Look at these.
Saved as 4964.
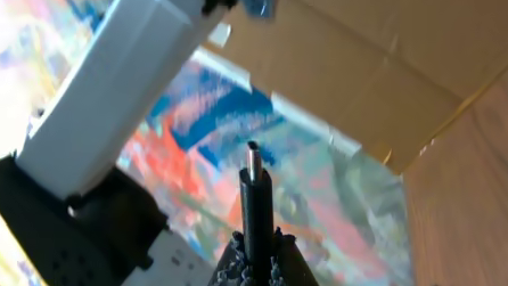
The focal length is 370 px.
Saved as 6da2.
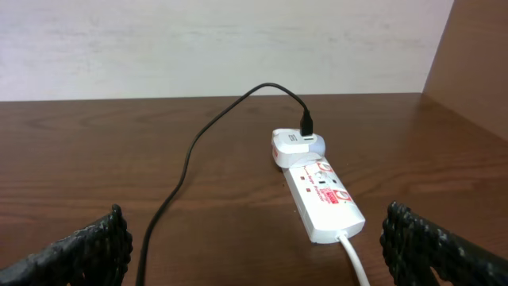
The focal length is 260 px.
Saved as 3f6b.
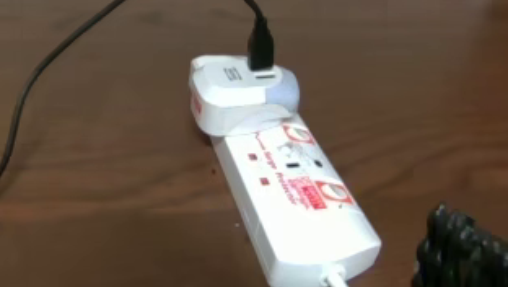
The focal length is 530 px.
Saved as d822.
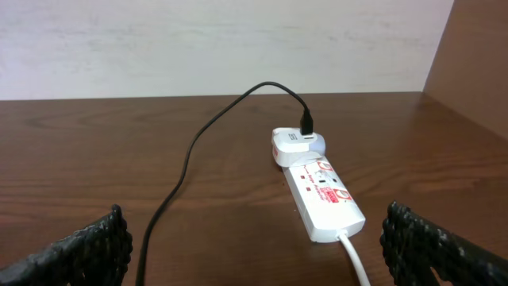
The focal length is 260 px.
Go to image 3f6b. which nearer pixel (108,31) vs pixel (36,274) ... Pixel (36,274)
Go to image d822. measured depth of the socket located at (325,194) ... 29.2 centimetres
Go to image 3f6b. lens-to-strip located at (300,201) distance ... 30.4 centimetres
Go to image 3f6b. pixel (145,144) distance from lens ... 36.5 centimetres
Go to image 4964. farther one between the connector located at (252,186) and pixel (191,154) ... Pixel (191,154)
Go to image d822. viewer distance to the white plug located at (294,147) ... 33.4 centimetres
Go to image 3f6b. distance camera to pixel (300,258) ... 28.1 centimetres
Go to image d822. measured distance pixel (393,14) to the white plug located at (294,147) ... 44.4 centimetres
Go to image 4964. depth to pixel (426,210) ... 65.4 centimetres
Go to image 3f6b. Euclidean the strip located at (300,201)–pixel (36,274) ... 14.7 centimetres
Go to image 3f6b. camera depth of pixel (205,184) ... 34.2 centimetres
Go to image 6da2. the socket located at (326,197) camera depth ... 28.9 centimetres
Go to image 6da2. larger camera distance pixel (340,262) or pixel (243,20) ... Pixel (243,20)
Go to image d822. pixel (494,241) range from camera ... 27.8 centimetres
